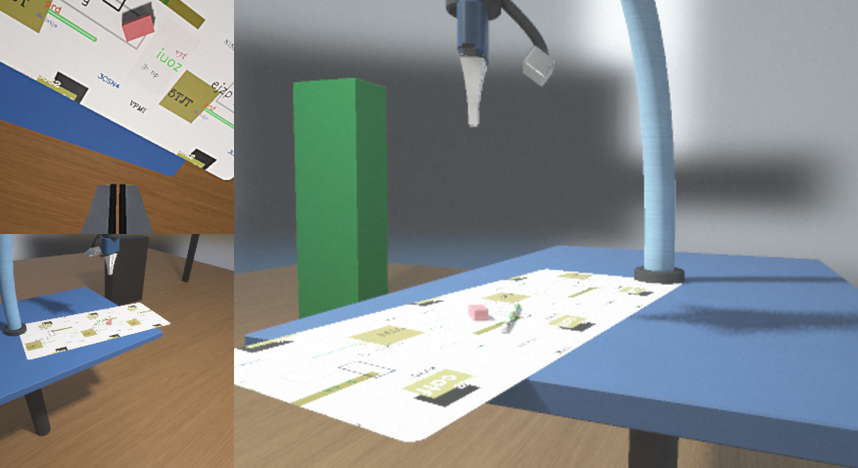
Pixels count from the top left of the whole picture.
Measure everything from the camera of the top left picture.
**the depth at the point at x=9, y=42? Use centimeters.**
29.5

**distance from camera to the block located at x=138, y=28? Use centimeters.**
27.2

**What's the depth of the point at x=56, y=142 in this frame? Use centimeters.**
128.7

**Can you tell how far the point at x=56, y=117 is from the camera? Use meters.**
0.350

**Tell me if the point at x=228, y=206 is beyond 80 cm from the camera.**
yes

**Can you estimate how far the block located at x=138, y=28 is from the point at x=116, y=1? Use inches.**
1.4

